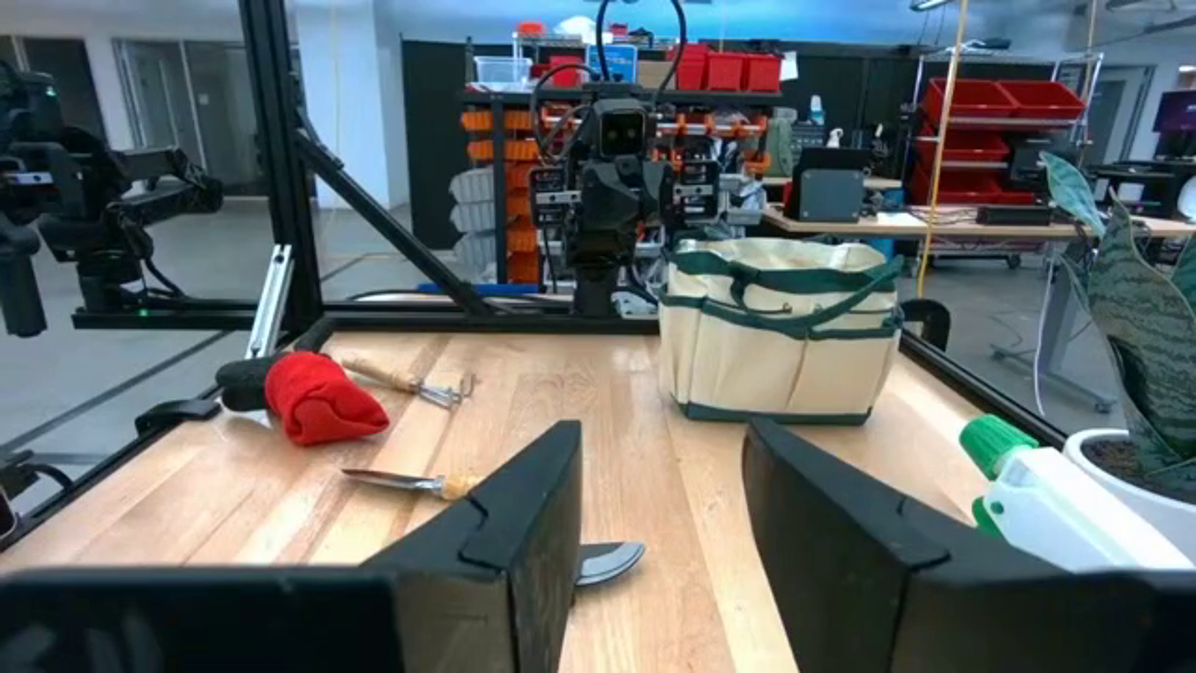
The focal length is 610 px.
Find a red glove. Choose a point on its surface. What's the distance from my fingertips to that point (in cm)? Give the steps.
Where the fingertips would meet: pixel (660, 445), depth ≈ 10.9 cm
Red glove: pixel (329, 412), depth ≈ 46.6 cm
Forward = object depth - fingertip depth = 46.6 - 10.9 = 35.7 cm
Right of the fingertips ≈ -22.0 cm
Down from the fingertips ≈ 3.5 cm
Distance = √(forward² + right² + down²) = √(35.7² + (-22.0)² + 3.5²) = 42.1 cm
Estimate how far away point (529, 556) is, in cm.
6.5
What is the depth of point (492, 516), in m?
0.069
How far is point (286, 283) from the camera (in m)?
0.715
